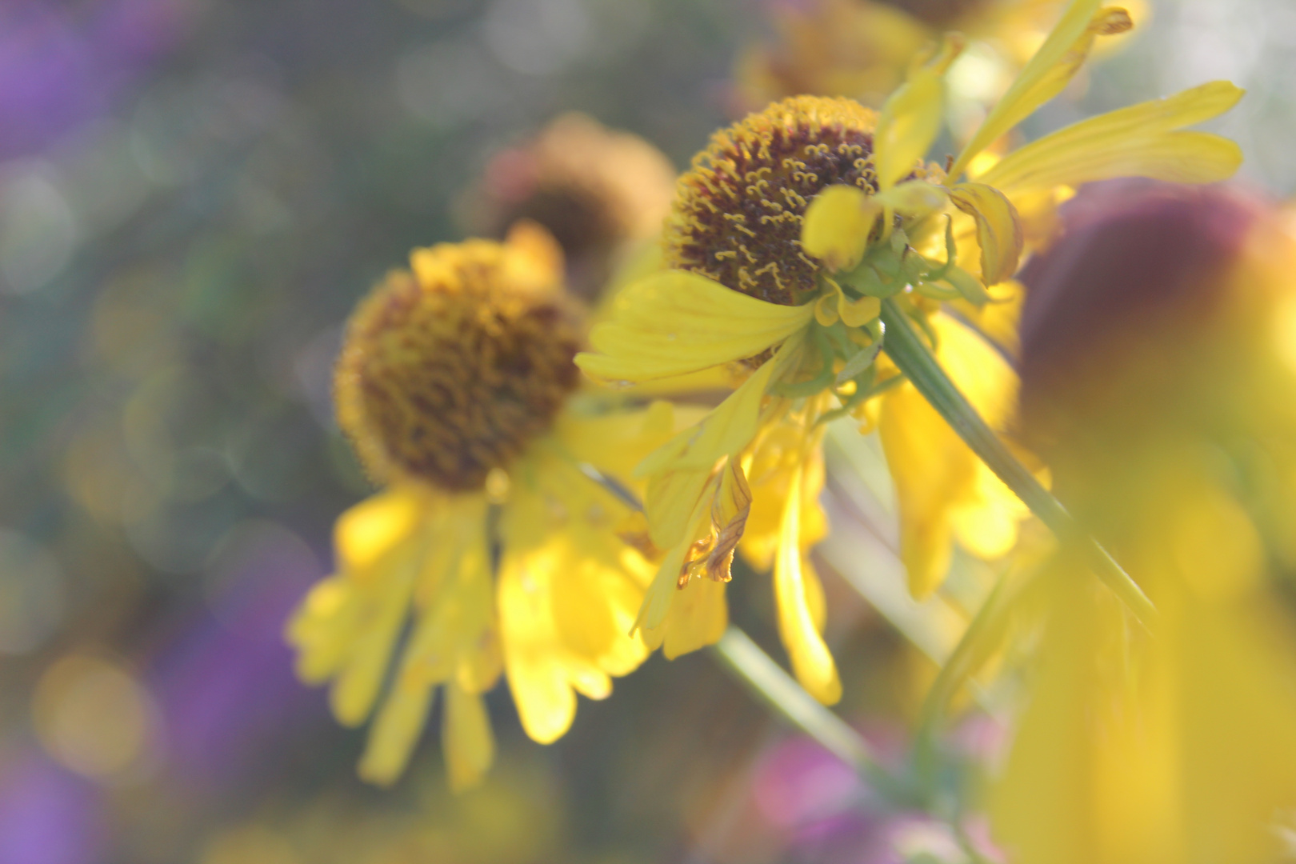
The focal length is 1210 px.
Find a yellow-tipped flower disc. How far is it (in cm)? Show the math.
Position in the image: (769, 194)
Endpoints: (698, 272), (852, 102)
Apparent span = sqrt((852 - 698)**2 + (272 - 102)**2) = 229 px
Real span ~ 1.6 cm
Depth = focal length * real span / apparent span = 1210 * 1.6 / 229 = 8.5 cm
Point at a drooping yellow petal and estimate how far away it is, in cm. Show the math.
Position in the image: (564, 594)
Endpoints: (559, 736), (564, 456)
Apparent span = sqrt((564 - 559)**2 + (736 - 456)**2) = 280 px
Real span ~ 2.3 cm
Depth = focal length * real span / apparent span = 1210 * 2.3 / 280 = 9.9 cm
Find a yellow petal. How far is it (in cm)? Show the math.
Position in the image: (1130, 144)
Endpoints: (980, 178), (1239, 98)
Apparent span = sqrt((1239 - 980)**2 + (178 - 98)**2) = 271 px
Real span ~ 1.7 cm
Depth = focal length * real span / apparent span = 1210 * 1.7 / 271 = 7.6 cm
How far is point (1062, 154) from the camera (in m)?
0.079
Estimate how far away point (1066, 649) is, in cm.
6.3
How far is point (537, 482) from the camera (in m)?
0.113
